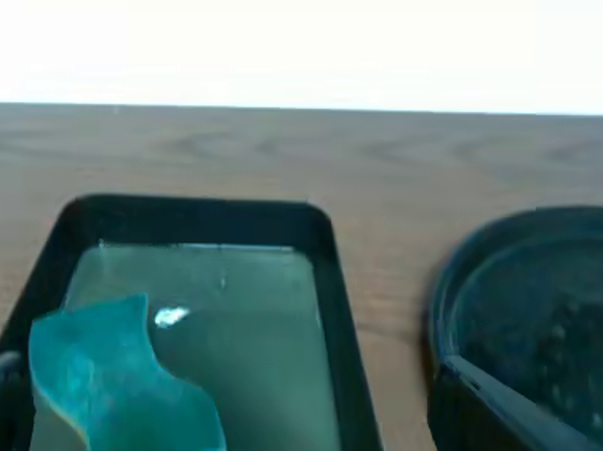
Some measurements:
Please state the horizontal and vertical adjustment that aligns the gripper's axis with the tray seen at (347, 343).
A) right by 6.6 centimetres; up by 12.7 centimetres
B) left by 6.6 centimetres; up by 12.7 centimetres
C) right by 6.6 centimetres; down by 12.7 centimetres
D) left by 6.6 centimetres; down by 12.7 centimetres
C
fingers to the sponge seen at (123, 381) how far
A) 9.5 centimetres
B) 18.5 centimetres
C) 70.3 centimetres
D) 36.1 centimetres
B
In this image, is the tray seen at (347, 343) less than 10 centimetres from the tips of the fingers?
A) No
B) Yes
A
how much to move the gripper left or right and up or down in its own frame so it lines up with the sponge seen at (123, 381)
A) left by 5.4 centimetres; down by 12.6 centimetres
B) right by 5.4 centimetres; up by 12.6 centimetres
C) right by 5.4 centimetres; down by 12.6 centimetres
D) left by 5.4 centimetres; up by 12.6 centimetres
A
